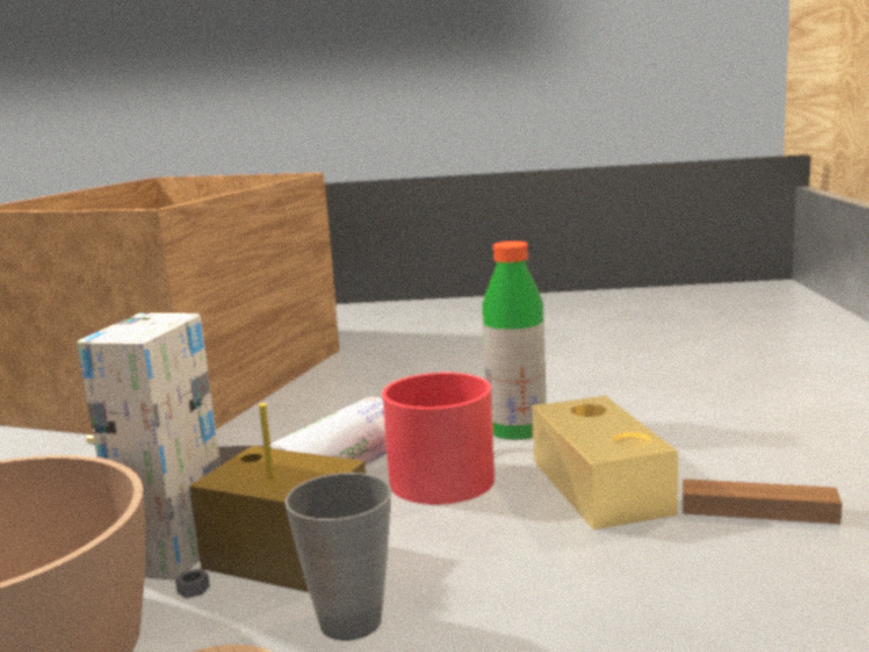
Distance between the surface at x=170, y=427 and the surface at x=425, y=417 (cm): 19.2 centimeters
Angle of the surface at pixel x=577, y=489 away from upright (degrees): 0 degrees
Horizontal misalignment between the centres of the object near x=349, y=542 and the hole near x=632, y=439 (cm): 25.0 centimeters
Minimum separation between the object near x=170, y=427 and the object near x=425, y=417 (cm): 13.4 centimeters
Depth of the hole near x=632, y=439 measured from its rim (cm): 0.4 centimeters
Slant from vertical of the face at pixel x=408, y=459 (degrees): 0 degrees
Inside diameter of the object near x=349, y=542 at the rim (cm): 6.1 centimeters
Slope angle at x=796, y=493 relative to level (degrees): 1 degree
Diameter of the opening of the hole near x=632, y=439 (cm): 2.9 centimeters
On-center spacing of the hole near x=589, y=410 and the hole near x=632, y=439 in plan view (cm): 7.0 centimeters
